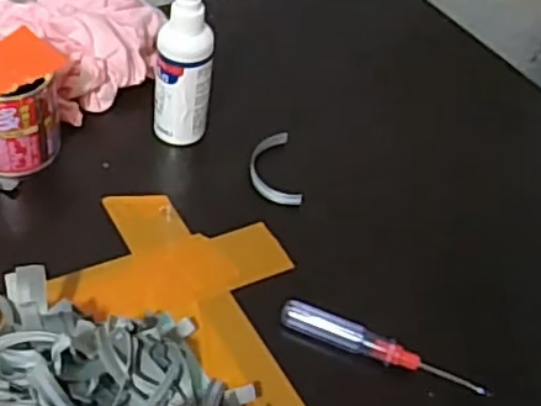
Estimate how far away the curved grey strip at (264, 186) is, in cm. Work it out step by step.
Opposite edges: (274, 134), (291, 207)
True size across the view ≈ 5.5 cm
Apparent size = √((291 − 274)² + (207 − 134)²) = 75 px
Focal length ≈ 750 px
Depth = focal length × true size / apparent size = 750 × 5.5 / 75 = 55.0 cm
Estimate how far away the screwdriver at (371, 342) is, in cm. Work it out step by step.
Opposite edges: (281, 310), (488, 391)
True size across the view ≈ 12.9 cm
Apparent size = √((488 − 281)² + (391 − 310)²) = 222 px
Depth = focal length × true size / apparent size = 750 × 12.9 / 222 = 43.6 cm
